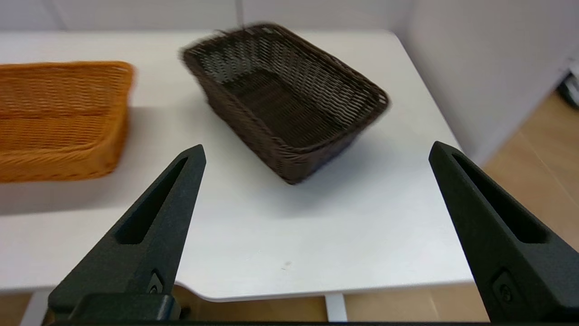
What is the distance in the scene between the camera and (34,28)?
687mm

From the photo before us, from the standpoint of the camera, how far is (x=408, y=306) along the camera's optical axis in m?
0.967

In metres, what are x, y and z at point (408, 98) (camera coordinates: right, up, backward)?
(0.234, 0.131, -0.575)

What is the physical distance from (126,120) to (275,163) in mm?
253

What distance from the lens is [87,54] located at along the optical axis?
0.634m

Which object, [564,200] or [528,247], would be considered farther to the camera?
[564,200]

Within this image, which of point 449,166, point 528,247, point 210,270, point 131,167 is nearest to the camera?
point 528,247

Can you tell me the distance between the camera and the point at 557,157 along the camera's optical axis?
5.447 ft

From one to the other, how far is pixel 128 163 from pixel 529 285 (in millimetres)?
476

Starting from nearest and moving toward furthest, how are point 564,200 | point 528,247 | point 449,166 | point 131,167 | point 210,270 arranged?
point 528,247, point 449,166, point 210,270, point 131,167, point 564,200

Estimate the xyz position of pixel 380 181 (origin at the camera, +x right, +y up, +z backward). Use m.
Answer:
(0.134, -0.025, -0.435)

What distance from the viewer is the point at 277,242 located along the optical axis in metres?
0.366

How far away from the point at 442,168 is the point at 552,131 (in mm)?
2325

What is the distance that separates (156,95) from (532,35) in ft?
1.964

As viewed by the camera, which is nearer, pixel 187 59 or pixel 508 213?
pixel 508 213

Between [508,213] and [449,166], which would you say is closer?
[508,213]

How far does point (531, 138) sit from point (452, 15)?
5.498 ft

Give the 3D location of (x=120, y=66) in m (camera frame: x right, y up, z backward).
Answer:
(-0.270, 0.156, -0.461)

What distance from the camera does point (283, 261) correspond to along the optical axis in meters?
0.350

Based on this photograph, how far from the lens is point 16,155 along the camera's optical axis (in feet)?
1.110

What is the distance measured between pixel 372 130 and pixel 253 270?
31.2cm

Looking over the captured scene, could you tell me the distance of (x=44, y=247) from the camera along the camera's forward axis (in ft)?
1.144

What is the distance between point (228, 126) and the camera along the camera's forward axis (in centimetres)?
49.9
